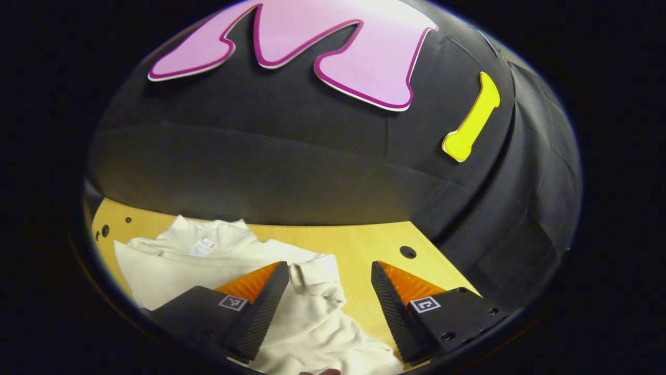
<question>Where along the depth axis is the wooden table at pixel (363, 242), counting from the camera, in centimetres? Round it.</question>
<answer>Approximately 39 cm</answer>
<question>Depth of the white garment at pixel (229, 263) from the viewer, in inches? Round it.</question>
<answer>Approximately 9 in</answer>
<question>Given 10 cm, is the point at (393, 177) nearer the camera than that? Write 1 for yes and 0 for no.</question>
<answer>0</answer>
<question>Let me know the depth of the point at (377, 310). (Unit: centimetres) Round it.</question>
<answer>Approximately 23 cm</answer>
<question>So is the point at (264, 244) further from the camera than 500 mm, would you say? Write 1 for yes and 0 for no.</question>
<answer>0</answer>
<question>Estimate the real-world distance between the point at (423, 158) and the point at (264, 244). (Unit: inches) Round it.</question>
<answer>Approximately 14 in</answer>
